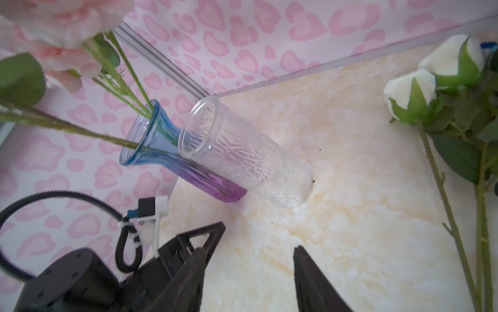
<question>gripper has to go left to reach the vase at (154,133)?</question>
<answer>Yes.</answer>
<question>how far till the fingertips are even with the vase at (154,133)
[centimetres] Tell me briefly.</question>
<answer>15.8 cm.</answer>
